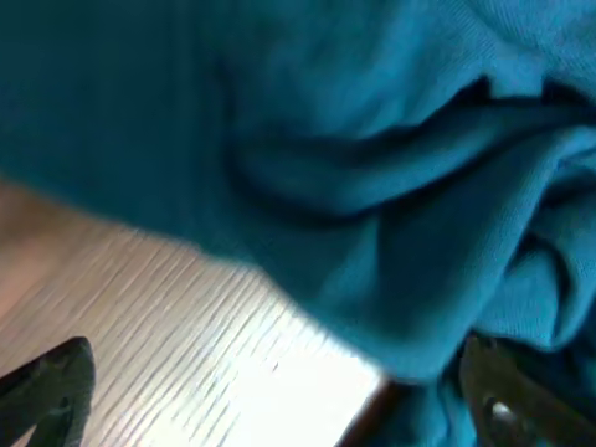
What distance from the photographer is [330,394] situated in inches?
6.35

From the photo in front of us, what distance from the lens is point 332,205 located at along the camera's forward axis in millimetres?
132

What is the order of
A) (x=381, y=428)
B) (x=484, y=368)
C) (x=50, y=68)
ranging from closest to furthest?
(x=484, y=368)
(x=50, y=68)
(x=381, y=428)

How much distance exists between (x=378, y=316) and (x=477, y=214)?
0.144ft

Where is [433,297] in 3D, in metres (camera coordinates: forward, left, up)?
(0.119, -0.039, -0.021)

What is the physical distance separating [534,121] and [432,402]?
0.370ft

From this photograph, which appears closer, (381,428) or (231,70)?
(231,70)

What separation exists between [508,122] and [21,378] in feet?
0.50

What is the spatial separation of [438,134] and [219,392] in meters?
0.12

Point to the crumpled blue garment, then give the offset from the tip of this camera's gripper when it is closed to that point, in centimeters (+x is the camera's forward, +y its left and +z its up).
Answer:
(379,162), offset (3.9, -3.2, 5.5)

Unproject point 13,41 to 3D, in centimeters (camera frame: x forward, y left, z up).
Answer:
(11.7, 8.7, 5.6)

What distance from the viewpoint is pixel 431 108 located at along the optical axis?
13.6 centimetres

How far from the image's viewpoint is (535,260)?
134mm

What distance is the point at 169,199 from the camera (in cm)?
13.4

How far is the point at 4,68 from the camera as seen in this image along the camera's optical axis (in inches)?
4.63

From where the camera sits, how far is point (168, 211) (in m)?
0.14

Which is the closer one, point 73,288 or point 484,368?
point 484,368

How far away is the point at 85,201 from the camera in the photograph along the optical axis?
0.13 m
